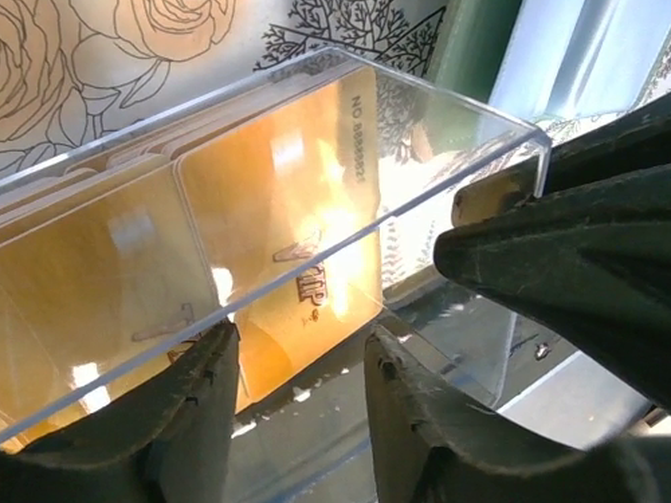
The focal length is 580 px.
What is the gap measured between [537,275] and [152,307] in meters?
0.086

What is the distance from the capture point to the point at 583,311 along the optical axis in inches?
4.70

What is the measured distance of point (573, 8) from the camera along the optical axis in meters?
0.182

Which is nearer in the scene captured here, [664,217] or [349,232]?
[664,217]

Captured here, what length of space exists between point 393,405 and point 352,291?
78 millimetres

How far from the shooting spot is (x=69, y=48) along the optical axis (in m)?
0.108

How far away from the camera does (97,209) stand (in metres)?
0.123

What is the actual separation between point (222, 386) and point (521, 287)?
0.065 meters

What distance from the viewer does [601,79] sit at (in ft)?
0.686

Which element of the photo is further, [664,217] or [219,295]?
[219,295]

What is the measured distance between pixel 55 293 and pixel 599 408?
534 mm

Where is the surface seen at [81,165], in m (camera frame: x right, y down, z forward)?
(-0.054, -0.018, 0.121)

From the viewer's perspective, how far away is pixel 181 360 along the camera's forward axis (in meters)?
0.111

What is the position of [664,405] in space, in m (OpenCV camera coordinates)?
(0.063, 0.030, 0.113)

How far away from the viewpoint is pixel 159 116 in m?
0.126

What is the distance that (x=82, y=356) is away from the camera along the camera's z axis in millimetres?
131

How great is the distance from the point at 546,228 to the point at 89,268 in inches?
3.76

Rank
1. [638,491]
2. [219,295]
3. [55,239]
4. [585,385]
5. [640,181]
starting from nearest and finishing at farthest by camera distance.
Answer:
[638,491], [640,181], [55,239], [219,295], [585,385]

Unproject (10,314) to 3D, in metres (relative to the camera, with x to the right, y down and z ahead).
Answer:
(-0.071, 0.014, 0.121)

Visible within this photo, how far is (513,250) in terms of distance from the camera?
11.6 centimetres

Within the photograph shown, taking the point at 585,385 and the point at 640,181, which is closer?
the point at 640,181

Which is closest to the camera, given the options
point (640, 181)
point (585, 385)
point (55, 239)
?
point (640, 181)

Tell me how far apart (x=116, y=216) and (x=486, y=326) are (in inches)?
4.26
